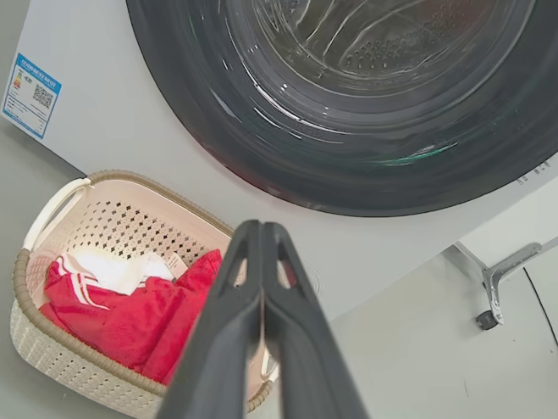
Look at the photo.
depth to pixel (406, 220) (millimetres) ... 506
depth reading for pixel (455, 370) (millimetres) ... 929
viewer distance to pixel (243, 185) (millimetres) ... 520
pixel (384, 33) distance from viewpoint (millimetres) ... 424
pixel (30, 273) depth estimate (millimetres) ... 382
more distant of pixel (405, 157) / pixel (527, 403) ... pixel (527, 403)
